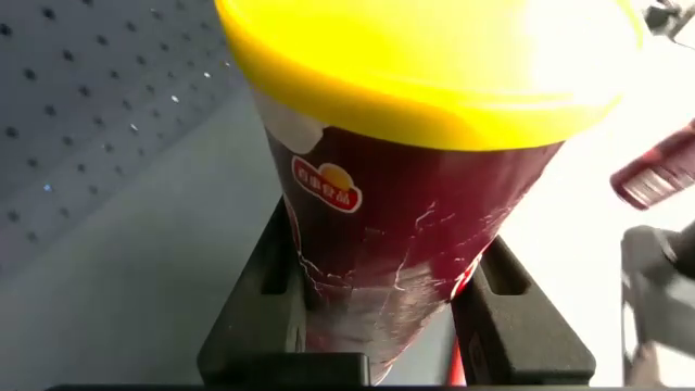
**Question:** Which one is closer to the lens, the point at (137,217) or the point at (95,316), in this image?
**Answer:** point at (95,316)

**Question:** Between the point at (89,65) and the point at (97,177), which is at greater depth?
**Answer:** point at (97,177)

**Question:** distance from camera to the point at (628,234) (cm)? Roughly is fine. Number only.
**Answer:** 48

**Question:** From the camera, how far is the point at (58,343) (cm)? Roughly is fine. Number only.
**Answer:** 22

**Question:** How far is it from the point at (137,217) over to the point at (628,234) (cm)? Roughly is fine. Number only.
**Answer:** 58

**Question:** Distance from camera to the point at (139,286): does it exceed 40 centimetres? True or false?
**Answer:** False

